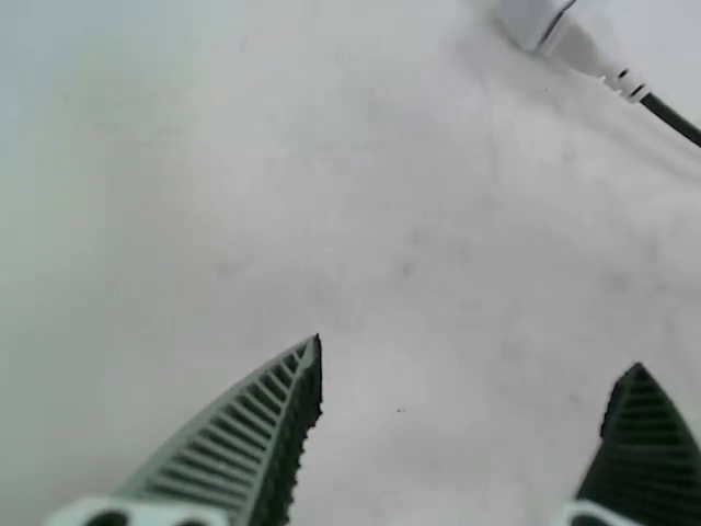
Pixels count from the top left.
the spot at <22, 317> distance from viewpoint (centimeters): 19.3
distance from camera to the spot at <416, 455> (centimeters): 17.0
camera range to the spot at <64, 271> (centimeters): 19.3
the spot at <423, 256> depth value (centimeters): 17.8
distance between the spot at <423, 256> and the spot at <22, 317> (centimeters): 15.6
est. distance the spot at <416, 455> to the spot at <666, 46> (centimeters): 17.0
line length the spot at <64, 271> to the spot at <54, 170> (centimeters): 4.1
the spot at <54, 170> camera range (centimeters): 19.9
